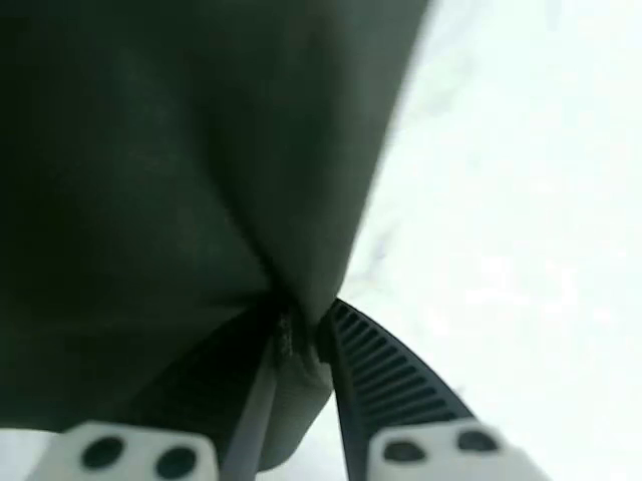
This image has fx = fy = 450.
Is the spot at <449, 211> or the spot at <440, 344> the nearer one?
the spot at <449, 211>
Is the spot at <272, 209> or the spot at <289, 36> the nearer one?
the spot at <289, 36>
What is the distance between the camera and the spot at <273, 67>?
approx. 10.9 cm
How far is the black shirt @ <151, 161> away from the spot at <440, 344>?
approx. 11.1 cm
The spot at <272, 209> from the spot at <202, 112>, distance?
approx. 3.1 cm
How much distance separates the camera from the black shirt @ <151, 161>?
approx. 12.1 cm
